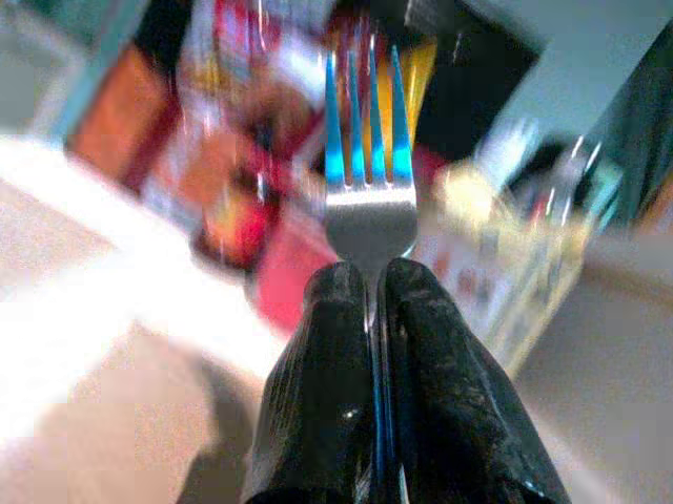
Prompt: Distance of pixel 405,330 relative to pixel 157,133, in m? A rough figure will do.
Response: roughly 0.41 meters

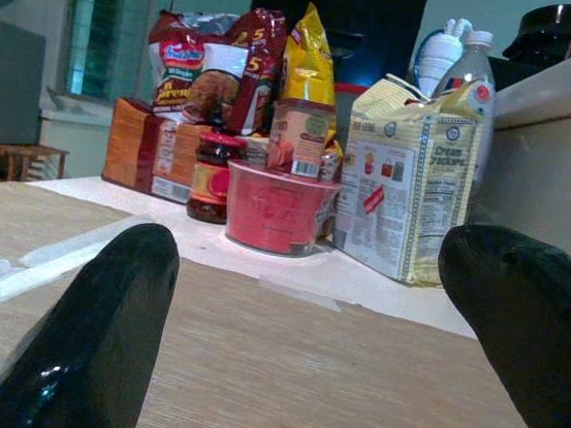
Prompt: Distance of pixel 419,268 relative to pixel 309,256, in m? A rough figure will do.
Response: roughly 0.12 meters

